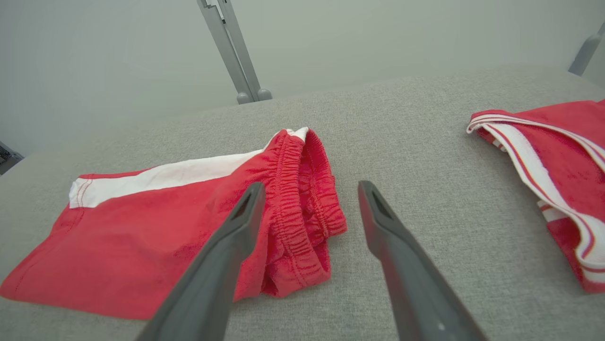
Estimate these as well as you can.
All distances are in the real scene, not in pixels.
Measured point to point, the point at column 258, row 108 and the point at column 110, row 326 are three hundred five millimetres apart.
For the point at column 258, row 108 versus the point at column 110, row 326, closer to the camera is the point at column 110, row 326.
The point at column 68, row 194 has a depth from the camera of three hundred four millimetres.
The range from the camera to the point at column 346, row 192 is two hundred seventeen millimetres.
